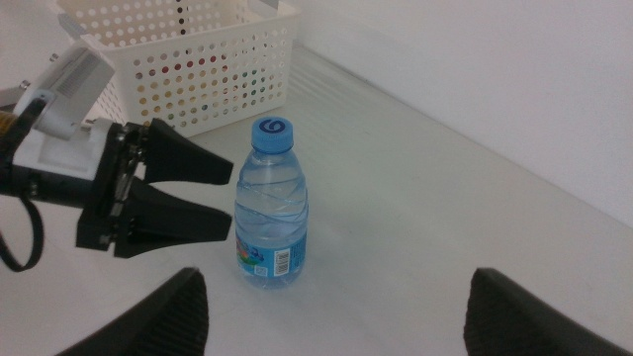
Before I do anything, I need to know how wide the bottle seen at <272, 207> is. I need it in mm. 60mm
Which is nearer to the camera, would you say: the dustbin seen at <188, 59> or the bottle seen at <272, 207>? The bottle
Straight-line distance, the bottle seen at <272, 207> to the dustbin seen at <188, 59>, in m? 0.261m
